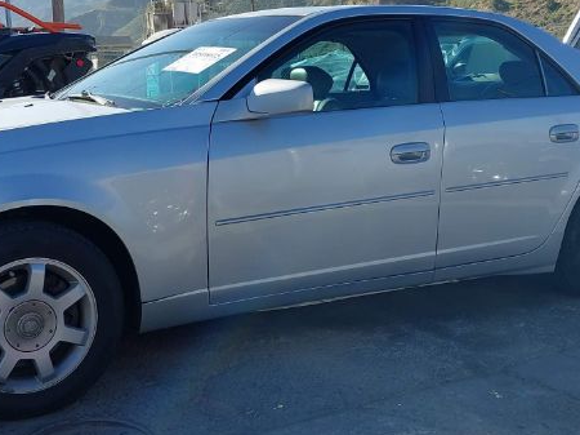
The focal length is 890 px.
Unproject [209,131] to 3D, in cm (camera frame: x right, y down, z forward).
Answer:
(-35, -37, 385)

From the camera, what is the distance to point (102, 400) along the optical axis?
150 inches

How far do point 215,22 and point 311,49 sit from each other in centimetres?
78

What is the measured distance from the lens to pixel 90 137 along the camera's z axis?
12.0ft

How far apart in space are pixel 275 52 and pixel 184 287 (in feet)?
3.88

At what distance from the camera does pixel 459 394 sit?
3.92 metres

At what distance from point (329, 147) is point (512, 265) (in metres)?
1.44

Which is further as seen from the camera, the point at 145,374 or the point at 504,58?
the point at 504,58

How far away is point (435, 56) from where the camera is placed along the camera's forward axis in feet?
15.2

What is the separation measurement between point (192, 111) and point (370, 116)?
3.02 ft

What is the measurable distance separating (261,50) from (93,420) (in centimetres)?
181

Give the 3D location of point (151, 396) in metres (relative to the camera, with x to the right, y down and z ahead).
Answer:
(-0.59, 0.76, 3.84)

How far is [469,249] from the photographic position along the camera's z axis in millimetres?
4695

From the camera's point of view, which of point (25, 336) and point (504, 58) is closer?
point (25, 336)

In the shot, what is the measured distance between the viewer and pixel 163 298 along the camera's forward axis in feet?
12.6

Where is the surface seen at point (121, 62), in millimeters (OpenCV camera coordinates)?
(-925, -850, 4850)

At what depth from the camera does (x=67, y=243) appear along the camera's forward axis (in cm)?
353

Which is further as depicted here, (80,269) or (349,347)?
(349,347)

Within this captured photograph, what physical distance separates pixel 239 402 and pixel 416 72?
6.23ft

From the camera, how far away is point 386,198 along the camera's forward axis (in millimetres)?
4292

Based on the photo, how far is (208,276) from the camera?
3925mm

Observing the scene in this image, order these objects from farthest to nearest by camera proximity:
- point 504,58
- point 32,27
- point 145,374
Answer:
point 32,27
point 504,58
point 145,374

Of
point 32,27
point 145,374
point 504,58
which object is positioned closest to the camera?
point 145,374
